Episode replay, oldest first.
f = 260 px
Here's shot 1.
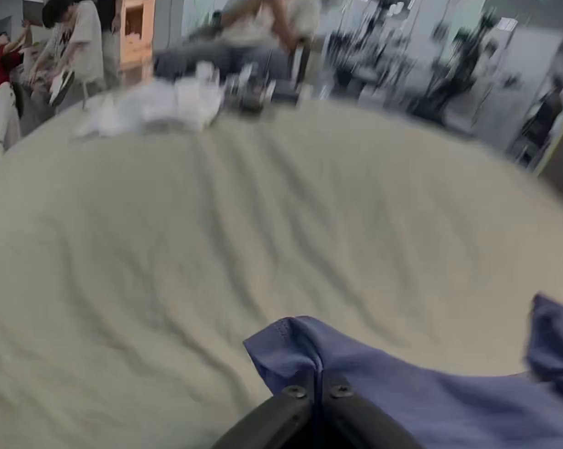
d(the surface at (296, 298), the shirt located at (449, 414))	16.1 centimeters
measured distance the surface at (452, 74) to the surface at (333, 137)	252.8 centimeters
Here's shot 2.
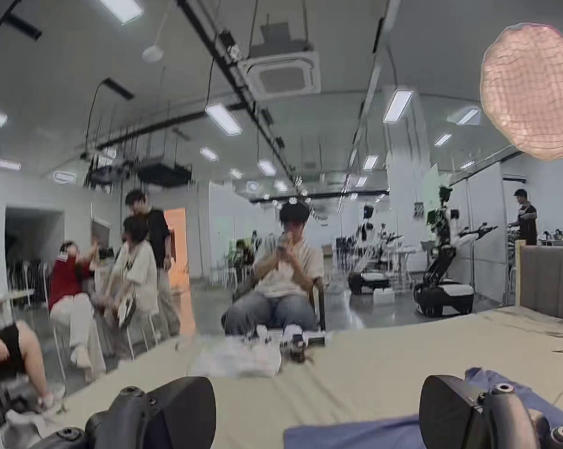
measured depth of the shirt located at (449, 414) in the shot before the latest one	12.0 centimeters
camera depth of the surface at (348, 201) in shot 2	785.9 centimeters
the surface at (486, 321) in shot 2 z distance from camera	90.7 centimeters
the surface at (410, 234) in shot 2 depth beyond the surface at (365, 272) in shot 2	126.8 centimeters
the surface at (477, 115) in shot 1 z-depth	264.1 centimeters
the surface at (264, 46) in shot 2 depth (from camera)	305.3 centimeters
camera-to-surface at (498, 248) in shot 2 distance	238.4 centimeters
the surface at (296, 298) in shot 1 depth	22.5 centimeters
